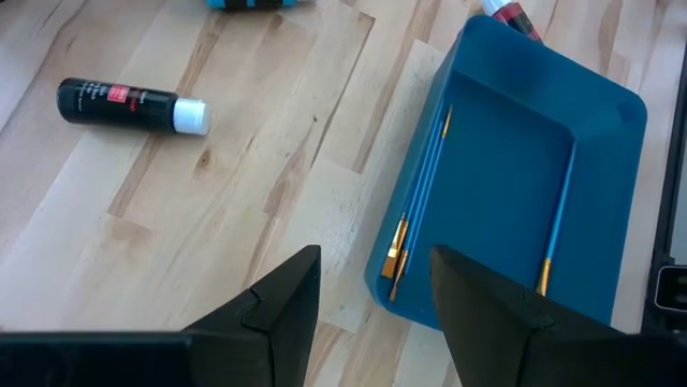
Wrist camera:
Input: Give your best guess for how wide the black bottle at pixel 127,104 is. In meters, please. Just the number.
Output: 0.029
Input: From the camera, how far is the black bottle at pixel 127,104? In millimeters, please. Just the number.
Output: 253
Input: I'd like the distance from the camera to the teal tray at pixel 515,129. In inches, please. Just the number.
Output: 13.9
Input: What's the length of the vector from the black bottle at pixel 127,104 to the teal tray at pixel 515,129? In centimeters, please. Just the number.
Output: 34.9
